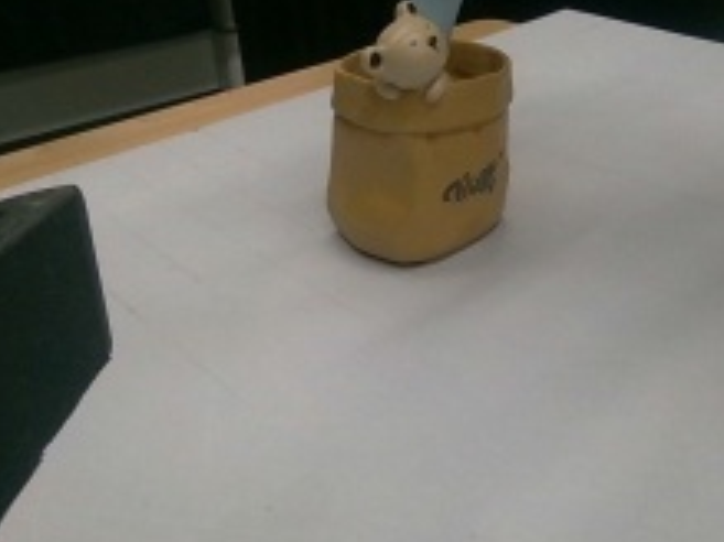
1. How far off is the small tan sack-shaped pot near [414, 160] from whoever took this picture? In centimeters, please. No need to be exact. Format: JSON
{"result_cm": 29}
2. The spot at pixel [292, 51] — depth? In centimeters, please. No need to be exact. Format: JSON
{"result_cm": 227}
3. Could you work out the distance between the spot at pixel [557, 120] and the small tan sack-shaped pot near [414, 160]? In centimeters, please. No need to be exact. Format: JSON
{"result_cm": 20}
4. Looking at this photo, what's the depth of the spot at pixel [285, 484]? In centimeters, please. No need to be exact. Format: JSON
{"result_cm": 21}
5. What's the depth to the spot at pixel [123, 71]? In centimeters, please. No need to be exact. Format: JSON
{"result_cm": 178}
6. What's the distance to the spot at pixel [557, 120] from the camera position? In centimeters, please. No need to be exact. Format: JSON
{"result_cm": 45}
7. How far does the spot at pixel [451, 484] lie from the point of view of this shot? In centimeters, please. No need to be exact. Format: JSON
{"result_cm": 21}
